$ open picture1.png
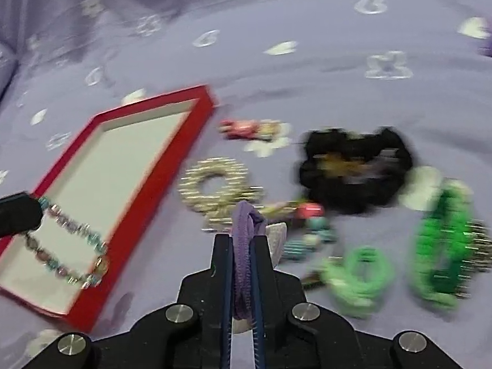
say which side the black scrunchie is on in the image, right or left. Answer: right
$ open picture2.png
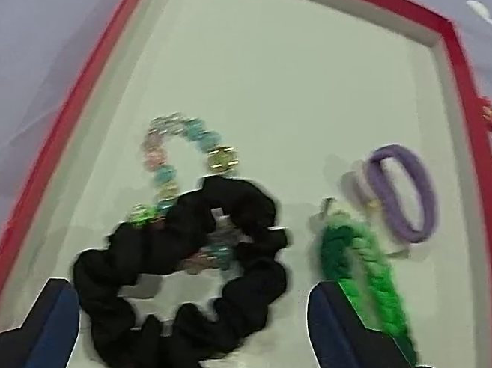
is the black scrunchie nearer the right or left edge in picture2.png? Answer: left
